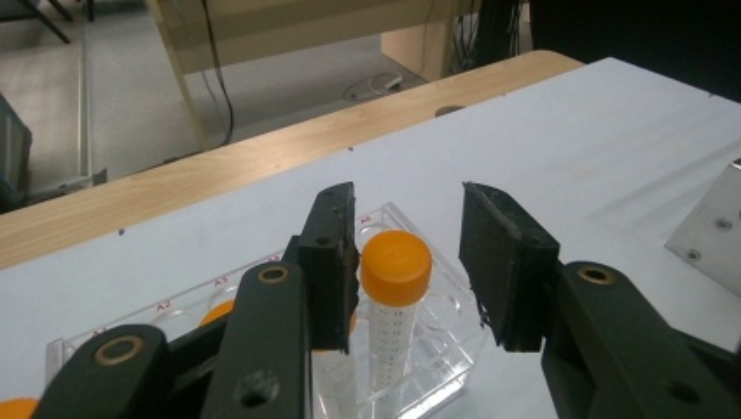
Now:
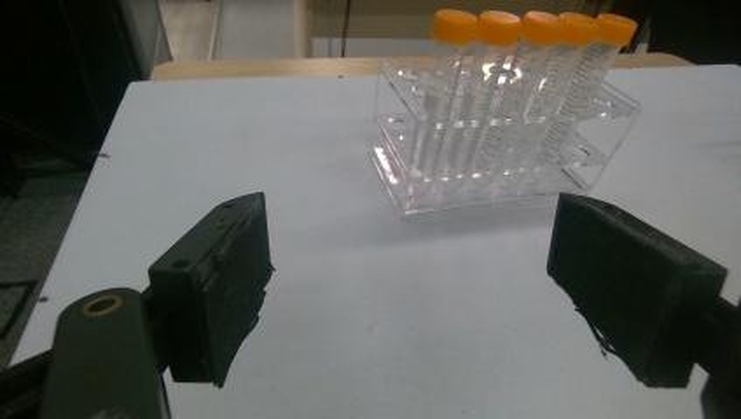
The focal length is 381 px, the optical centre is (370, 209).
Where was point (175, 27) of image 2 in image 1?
[31, 84]
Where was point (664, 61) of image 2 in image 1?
[544, 69]
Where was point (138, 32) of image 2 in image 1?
out of view
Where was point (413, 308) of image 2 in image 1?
out of view
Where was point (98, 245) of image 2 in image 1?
out of view
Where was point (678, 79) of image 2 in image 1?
[559, 98]
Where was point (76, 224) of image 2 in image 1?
out of view
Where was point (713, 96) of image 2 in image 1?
[599, 118]
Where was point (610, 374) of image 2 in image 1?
out of view
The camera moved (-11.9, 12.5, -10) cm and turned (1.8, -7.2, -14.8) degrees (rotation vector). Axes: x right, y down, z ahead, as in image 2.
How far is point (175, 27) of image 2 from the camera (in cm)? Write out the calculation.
Match in image 1: (31, 84)
Lens distortion: small
With the camera's turn undone = (31, 84) rotated by (-1.8, 7.2, 14.8) degrees = (147, 39)
Parallax in x = 147 - 175 = -28 px
Pixels from centre = 147 - 370 = -223 px
Depth = (focal length * move right - pixels from centre * move ahead) / parallax = (381 * (-11.9) - (-223) * (-10)) / (-28) = (-4533.9 - 2230) / (-28) = -6763.9 / (-28) = 241.6 cm
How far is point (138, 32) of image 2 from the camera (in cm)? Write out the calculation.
Match in image 1: out of view, so can't triangulate
Depth: about 123.7 cm
